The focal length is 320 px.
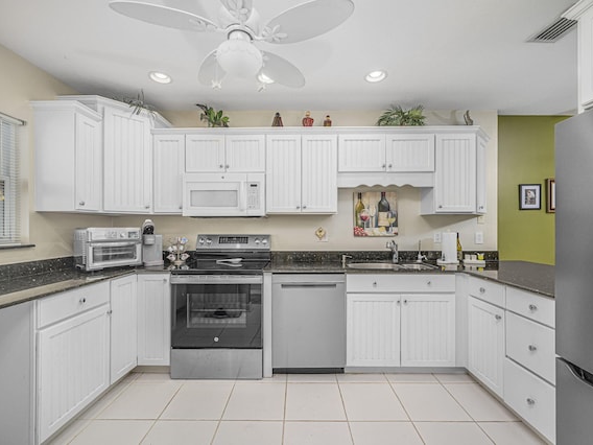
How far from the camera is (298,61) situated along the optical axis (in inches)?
93.9

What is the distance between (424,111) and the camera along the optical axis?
338 centimetres

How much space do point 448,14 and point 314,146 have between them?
4.77 ft

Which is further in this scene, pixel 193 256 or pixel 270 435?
pixel 193 256

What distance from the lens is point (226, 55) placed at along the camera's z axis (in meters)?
1.48

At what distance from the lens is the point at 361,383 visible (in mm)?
2594

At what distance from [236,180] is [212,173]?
0.24m

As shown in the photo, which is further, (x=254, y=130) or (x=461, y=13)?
(x=254, y=130)

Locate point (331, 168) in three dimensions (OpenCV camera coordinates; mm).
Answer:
(328, -505, 3035)

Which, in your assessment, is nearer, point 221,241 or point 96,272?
point 96,272

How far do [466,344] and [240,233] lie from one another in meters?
2.27

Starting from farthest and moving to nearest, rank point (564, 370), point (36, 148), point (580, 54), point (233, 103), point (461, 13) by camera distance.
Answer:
point (233, 103)
point (36, 148)
point (461, 13)
point (580, 54)
point (564, 370)

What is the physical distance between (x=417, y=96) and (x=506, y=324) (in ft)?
6.80

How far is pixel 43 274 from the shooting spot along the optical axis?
2433 millimetres

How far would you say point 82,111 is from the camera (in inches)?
99.7

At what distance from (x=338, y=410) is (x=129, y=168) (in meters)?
2.61

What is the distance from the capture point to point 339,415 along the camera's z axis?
2.16 m

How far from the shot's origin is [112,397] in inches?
94.0

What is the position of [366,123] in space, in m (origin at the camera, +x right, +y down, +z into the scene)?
(0.74, -1.03, 3.38)

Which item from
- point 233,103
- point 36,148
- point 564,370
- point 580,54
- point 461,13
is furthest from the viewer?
point 233,103

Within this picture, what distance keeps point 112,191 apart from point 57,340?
133 cm

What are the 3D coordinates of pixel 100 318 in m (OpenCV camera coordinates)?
(-1.37, 0.67, 2.27)

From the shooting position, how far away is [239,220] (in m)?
3.35
